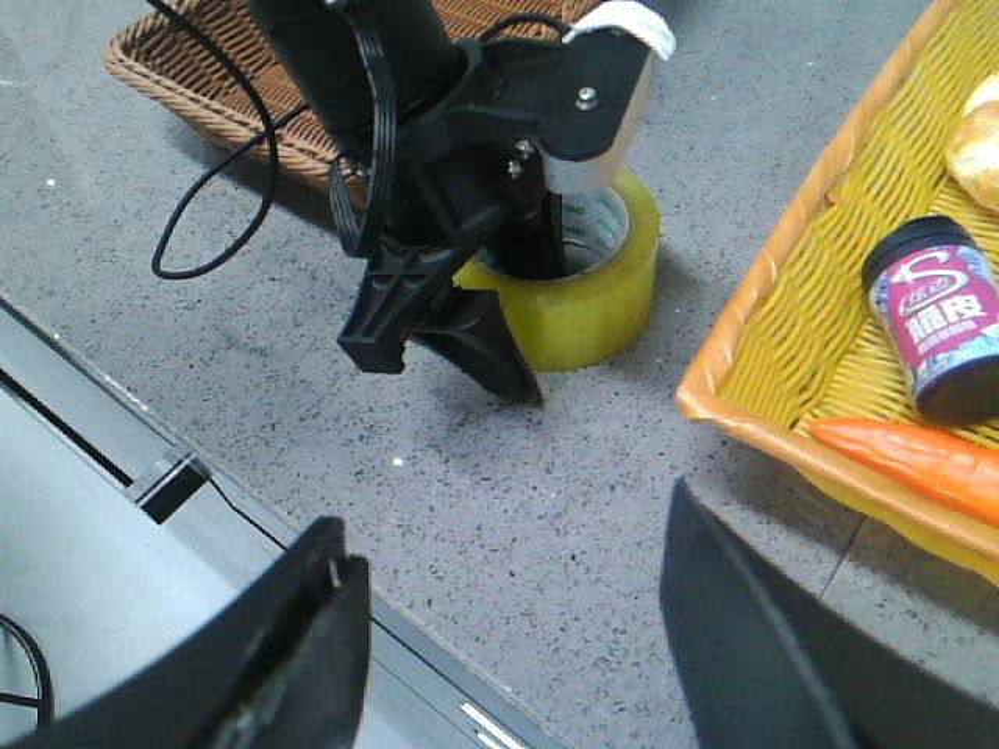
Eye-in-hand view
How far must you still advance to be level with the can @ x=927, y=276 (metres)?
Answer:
In the gripper's forward direction, the gap from the tips to the can @ x=927, y=276 measures 0.215 metres.
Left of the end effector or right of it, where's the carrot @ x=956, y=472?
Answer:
With respect to the fingers, the carrot @ x=956, y=472 is located on the right.
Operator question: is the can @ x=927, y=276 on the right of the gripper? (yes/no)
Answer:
Yes.
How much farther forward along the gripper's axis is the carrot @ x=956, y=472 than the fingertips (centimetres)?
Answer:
Moving straight along its axis, the tool tip reaches the level of the carrot @ x=956, y=472 after 15.4 centimetres.
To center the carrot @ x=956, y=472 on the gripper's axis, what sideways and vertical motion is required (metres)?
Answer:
To line the gripper up with the carrot @ x=956, y=472 in its own frame, it should move 0.164 metres to the right and 0.068 metres down.
